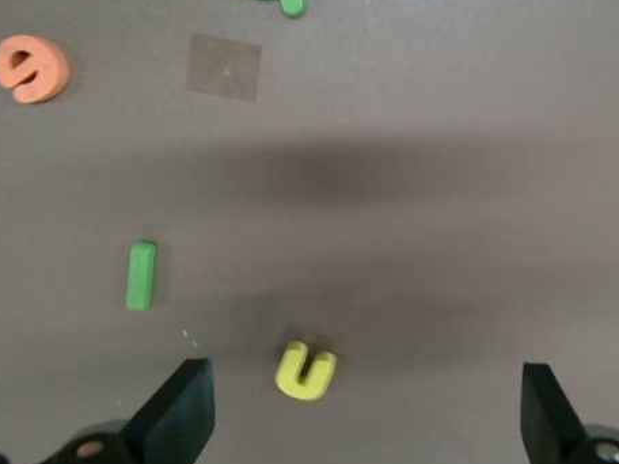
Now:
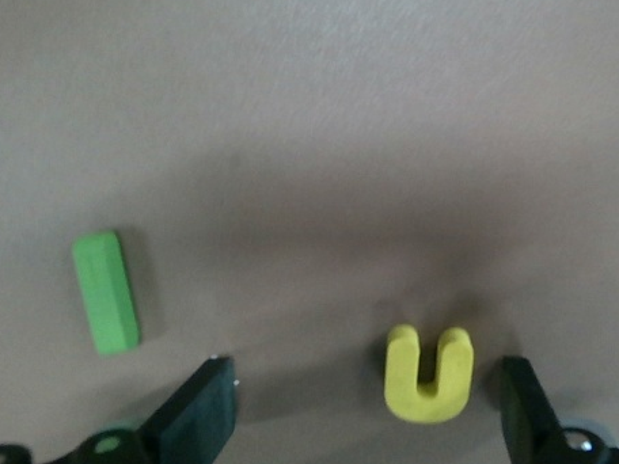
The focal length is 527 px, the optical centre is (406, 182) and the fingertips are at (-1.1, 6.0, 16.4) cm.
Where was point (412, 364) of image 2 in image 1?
[297, 364]
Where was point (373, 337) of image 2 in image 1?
[280, 344]
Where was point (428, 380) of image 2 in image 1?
[303, 375]
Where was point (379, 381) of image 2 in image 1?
[276, 367]
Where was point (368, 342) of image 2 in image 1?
[277, 346]
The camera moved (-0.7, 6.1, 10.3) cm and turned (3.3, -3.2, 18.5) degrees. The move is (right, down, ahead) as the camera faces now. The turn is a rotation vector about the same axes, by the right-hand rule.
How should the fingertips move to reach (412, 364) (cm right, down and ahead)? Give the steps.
Same point in image 1: (297, 364)
Lens distortion: small
With the camera's turn undone = (297, 364) rotated by (-3.3, 3.2, -18.5) degrees = (394, 418)
Shift in y = 418 - 364 = 54 px
Pixels from centre = 418 - 182 = 236 px
Depth = (focal length * move down - pixels from centre * move ahead) / shift = (527 * 6.1 - 236 * 10.3) / 54 = (3214.7 - 2430.8) / 54 = 783.9 / 54 = 14.5 cm
Right of the camera = (x - centre x) * depth / focal length = (412 - 406) * 14.5 / 527 = 0.2 cm
Down from the camera = (y - centre y) * depth / focal length = (364 - 182) * 14.5 / 527 = 5.0 cm
From the fingertips = (right, down, depth) - fingertips = (0.2, 5.0, 14.5) - (-1.1, 6.0, 16.4) = (1.3, -1.0, -1.9) cm
Would the fingertips close on that exact spot? maybe
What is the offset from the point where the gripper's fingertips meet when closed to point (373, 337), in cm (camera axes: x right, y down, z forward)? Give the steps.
Same point in image 1: (280, 344)
Lens distortion: small
With the camera's turn undone = (280, 344) rotated by (-3.3, 3.2, -18.5) degrees = (371, 403)
Shift in y = 403 - 337 = 66 px
Pixels from centre = 403 - 182 = 221 px
Depth = (focal length * move down - pixels from centre * move ahead) / shift = (527 * 6.1 - 221 * 10.3) / 66 = (3214.7 - 2276.3) / 66 = 938.4 / 66 = 14.2 cm
Right of the camera = (x - centre x) * depth / focal length = (373 - 406) * 14.2 / 527 = -0.9 cm
Down from the camera = (y - centre y) * depth / focal length = (337 - 182) * 14.2 / 527 = 4.2 cm
From the fingertips = (right, down, depth) - fingertips = (-0.9, 4.2, 14.2) - (-1.1, 6.0, 16.4) = (0.2, -1.8, -2.2) cm
Would the fingertips close on that exact spot? no
